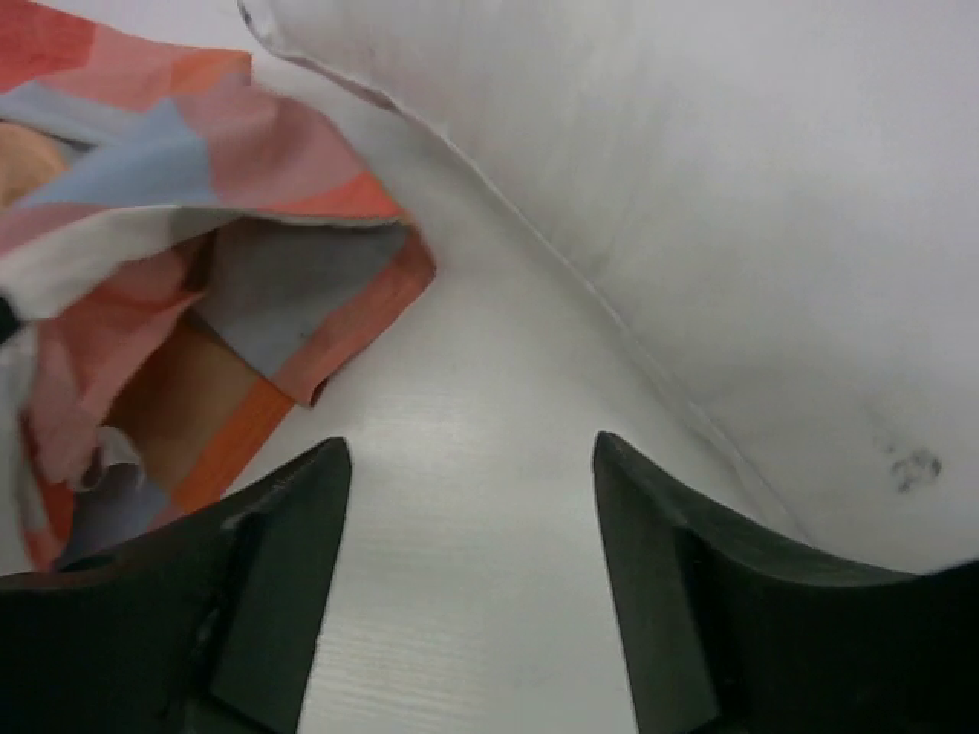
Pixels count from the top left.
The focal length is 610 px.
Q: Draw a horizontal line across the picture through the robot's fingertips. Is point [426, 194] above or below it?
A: Above
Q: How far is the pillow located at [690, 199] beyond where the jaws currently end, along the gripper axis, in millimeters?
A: 84 mm
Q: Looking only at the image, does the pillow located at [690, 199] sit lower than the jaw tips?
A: No
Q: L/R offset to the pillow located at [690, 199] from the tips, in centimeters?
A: Right: 6.9 cm
